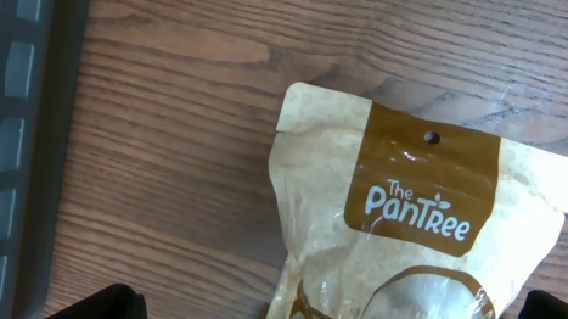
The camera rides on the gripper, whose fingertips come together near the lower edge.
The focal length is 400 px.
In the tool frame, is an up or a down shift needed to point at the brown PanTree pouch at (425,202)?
Down.
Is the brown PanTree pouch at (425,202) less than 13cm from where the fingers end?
Yes.
